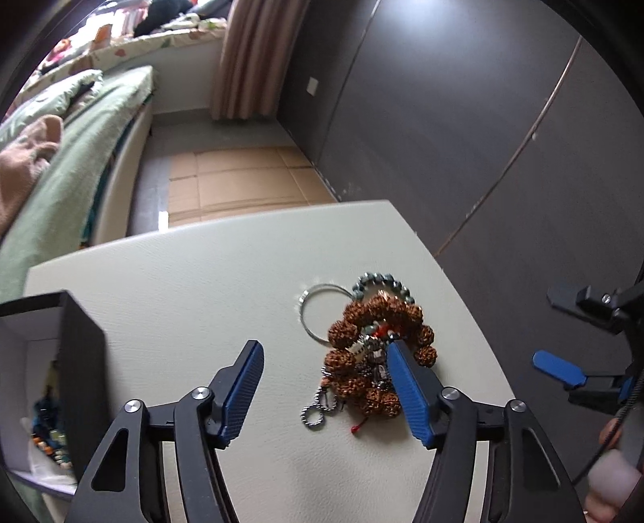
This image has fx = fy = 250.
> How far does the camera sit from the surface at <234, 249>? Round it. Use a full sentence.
The surface at <234, 249> is at a depth of 8 in.
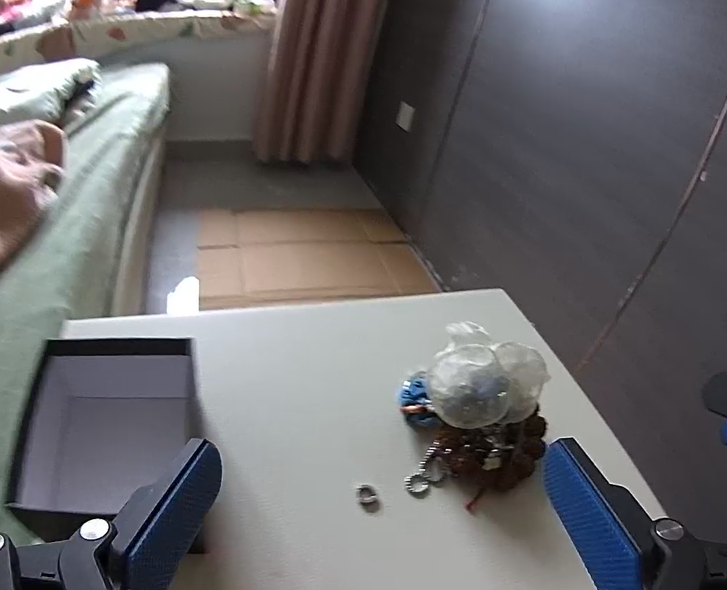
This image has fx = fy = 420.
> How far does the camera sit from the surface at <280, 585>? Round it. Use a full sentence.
The surface at <280, 585> is at a depth of 7 in.
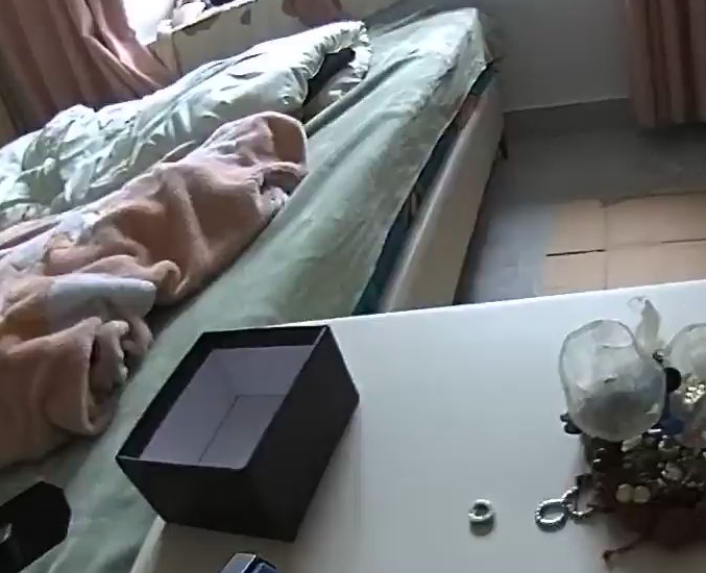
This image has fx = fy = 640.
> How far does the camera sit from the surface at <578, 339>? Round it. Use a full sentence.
The surface at <578, 339> is at a depth of 11 in.
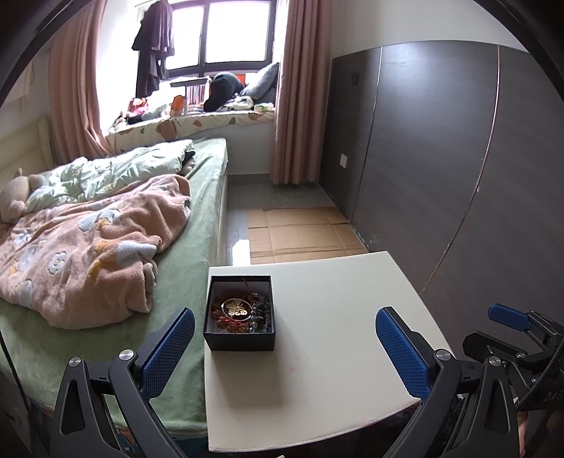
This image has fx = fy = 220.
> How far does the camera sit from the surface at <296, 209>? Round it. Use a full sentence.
The surface at <296, 209> is at a depth of 62 in.
